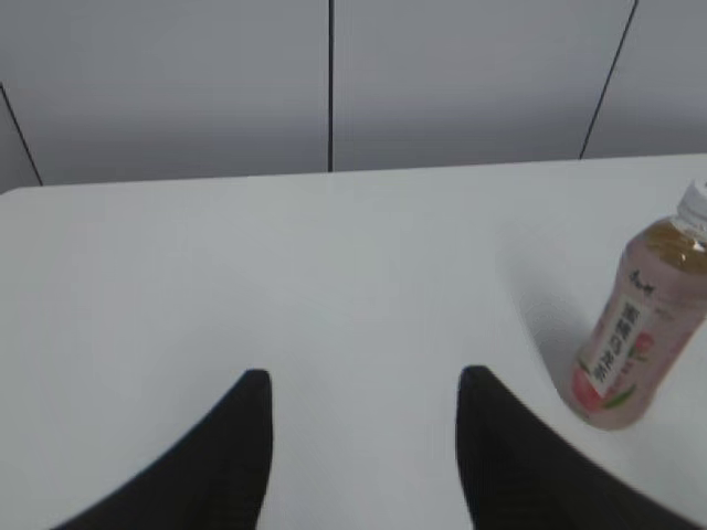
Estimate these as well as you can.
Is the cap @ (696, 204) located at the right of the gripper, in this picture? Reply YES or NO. YES
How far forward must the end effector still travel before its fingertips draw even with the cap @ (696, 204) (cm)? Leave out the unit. 19.7
